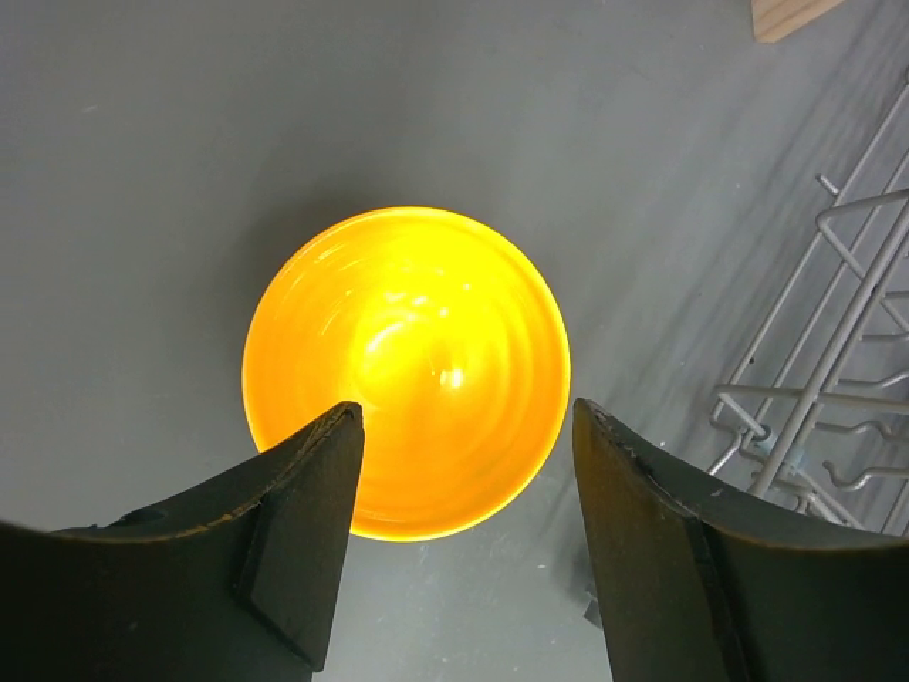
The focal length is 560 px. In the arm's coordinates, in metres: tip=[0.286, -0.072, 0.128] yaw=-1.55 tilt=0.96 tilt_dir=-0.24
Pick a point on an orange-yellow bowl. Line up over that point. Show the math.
Orange-yellow bowl: pixel (412, 313)
Going straight down, the gripper lands at: (390, 396)
Error right in the picture ≈ 0.008 m
Error up in the picture ≈ 0.036 m
Picture right, in the arm's axes = (cos(yaw), sin(yaw)) = (cos(-1.55), sin(-1.55)) = (0.021, -1.000)
Picture up, in the arm's axes = (-sin(yaw), cos(yaw)) = (1.000, 0.021)
Move = error right × picture right + error up × picture up = 0.008 × (0.021, -1.000) + 0.036 × (1.000, 0.021) = (0.036, -0.007) m
Goal = tip + move = (0.286, -0.072) + (0.036, -0.007) = (0.322, -0.079) m
Length of the move = √(0.036² + (-0.007)²) = 0.037 m
Lined up before moving (within 0.02 m)? 0.037 ≥ 0.02, so no
